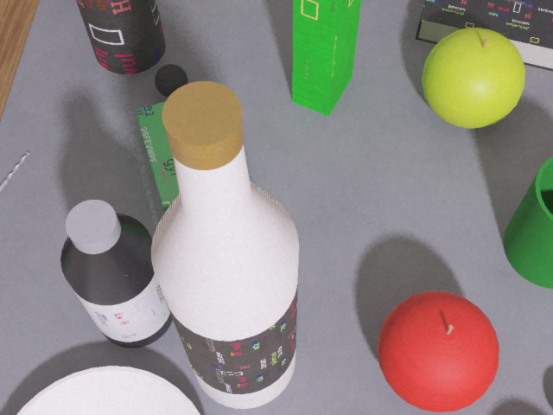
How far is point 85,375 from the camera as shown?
1.666ft

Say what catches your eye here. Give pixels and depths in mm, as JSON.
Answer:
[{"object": "ball", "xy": [169, 79], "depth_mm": 629}]

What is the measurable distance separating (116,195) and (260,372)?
0.23 m

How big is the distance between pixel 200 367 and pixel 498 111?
1.036 ft

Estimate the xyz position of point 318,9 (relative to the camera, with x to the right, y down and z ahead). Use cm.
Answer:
(3.1, -14.5, 53.6)

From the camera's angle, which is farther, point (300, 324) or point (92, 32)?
point (92, 32)

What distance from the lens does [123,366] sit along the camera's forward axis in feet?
1.75

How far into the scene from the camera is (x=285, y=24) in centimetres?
69.3

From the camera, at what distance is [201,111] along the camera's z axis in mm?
274

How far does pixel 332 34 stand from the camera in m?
0.55

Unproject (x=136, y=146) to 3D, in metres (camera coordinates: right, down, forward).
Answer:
(-0.120, -0.053, 0.628)

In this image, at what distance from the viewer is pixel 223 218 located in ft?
1.03

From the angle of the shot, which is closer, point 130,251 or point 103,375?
point 130,251

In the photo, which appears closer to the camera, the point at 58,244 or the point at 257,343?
the point at 257,343

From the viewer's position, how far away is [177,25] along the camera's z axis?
2.280 feet

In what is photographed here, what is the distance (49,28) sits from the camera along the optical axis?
69.5cm

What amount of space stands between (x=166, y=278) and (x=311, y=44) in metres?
0.28

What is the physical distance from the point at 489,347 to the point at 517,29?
0.32 meters
